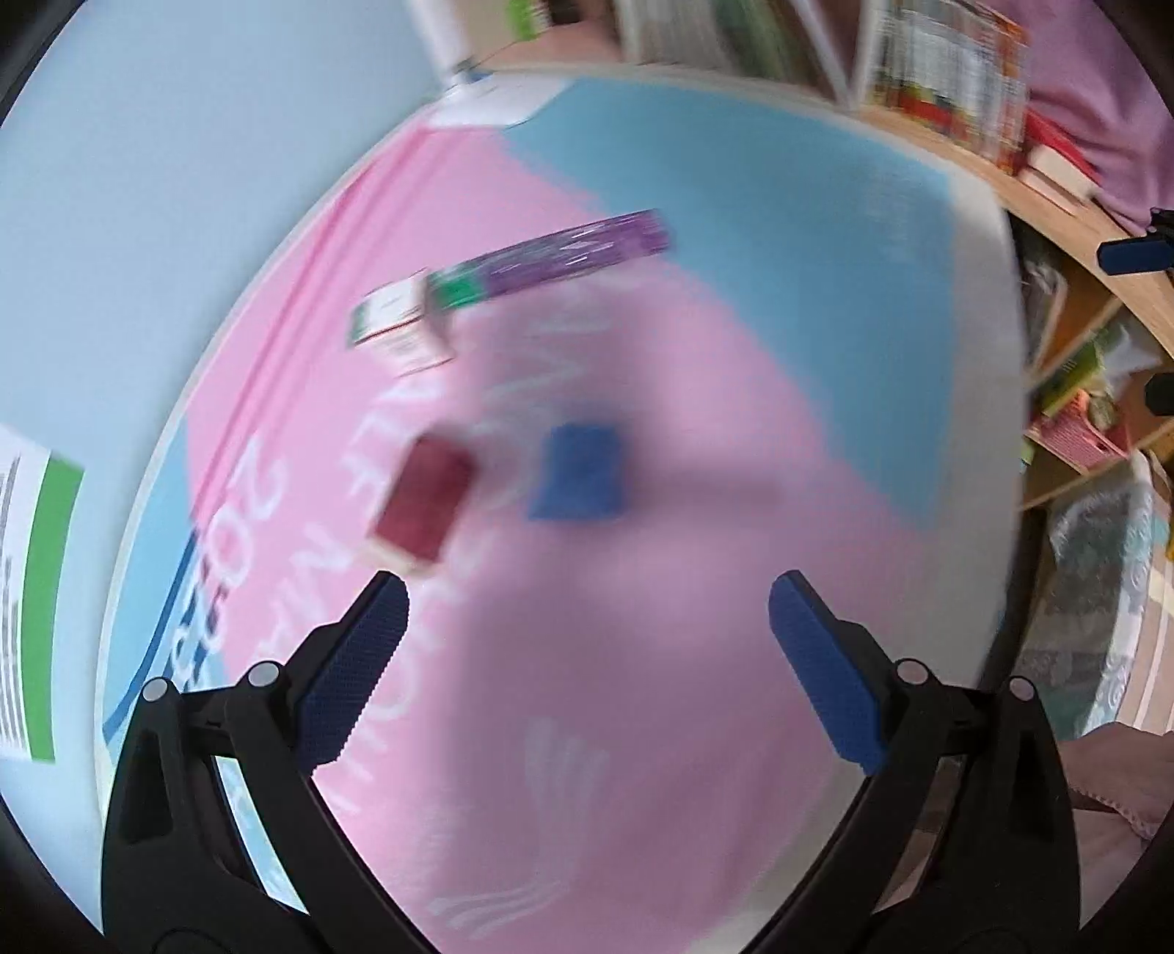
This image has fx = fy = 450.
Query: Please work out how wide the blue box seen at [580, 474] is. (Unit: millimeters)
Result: Probably around 35 mm.
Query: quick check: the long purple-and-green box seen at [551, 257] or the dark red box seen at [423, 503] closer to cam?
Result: That's the dark red box.
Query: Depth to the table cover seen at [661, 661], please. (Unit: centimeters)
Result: Somewhere near 17.6 cm.
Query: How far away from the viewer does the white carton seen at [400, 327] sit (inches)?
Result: Roughly 8.2 in.
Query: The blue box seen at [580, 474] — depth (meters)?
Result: I'd estimate 0.188 m.
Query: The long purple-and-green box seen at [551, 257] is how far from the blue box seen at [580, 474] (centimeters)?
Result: Best guess: 14.4 cm.
